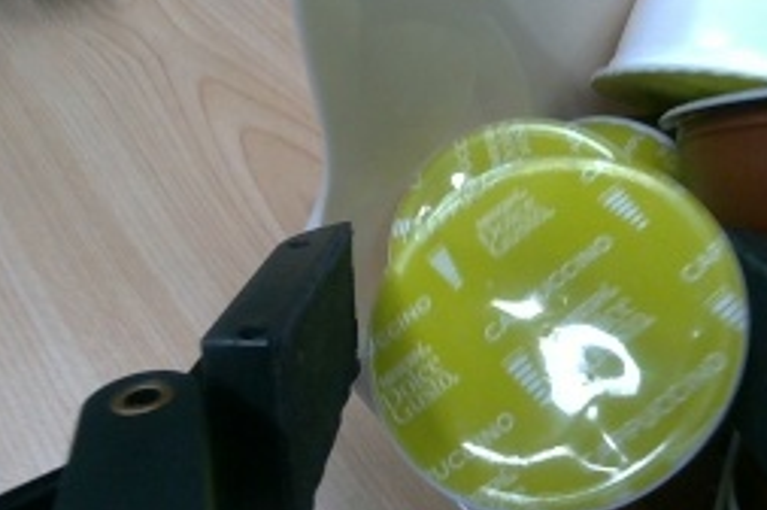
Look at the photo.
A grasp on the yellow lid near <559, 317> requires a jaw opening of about 2.0 inches.
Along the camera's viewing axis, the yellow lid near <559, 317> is 3.4 inches out.
